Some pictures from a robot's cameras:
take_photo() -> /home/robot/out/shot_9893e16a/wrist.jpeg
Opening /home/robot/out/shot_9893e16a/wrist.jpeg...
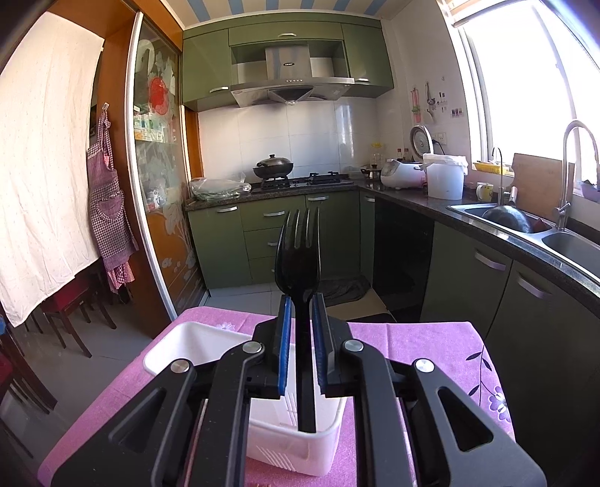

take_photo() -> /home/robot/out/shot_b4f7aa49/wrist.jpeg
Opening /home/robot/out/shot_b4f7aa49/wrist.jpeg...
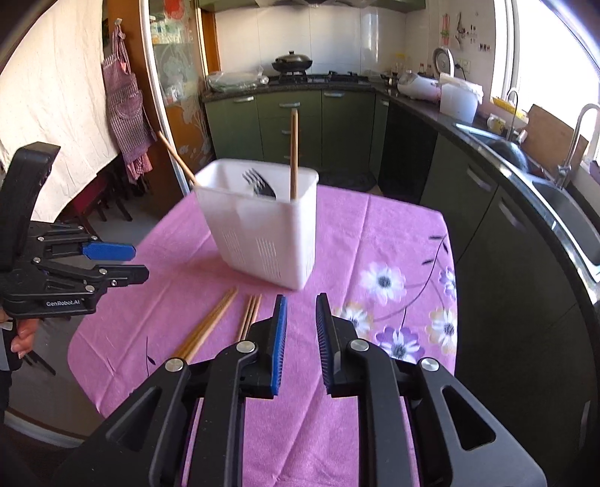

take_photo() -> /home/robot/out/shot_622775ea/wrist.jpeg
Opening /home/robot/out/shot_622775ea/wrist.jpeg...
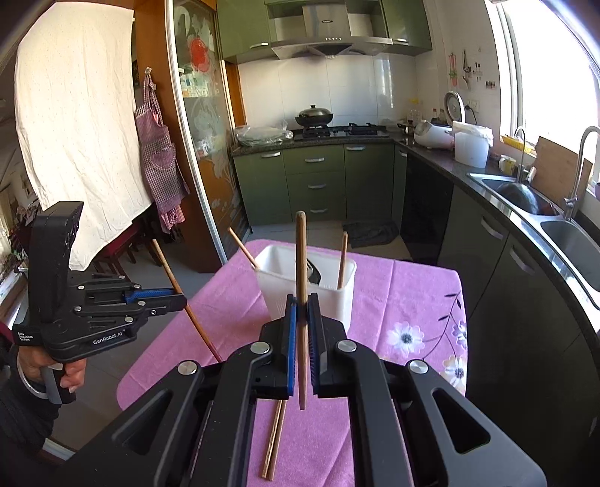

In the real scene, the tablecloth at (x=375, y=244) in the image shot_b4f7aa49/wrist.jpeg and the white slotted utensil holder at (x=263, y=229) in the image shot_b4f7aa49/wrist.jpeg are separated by 21.5 centimetres, point to point.
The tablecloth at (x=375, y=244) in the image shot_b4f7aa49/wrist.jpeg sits 37.7 centimetres from the camera.
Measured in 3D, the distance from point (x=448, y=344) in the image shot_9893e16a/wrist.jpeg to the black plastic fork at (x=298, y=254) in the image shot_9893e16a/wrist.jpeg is 33.0 centimetres.
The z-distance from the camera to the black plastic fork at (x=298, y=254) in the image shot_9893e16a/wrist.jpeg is 12.3 centimetres.
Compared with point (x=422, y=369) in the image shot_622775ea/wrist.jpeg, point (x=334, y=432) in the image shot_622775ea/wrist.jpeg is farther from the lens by 18.3 centimetres.
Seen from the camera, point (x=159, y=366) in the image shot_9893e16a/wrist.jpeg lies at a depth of 13.1 centimetres.
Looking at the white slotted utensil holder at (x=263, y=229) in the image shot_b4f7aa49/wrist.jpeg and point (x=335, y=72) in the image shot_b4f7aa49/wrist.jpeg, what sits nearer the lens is the white slotted utensil holder at (x=263, y=229) in the image shot_b4f7aa49/wrist.jpeg.
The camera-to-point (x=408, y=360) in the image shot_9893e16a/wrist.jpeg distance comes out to 28.3 centimetres.
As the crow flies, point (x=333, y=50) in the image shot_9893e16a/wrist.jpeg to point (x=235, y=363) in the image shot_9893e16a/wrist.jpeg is 234.3 centimetres.
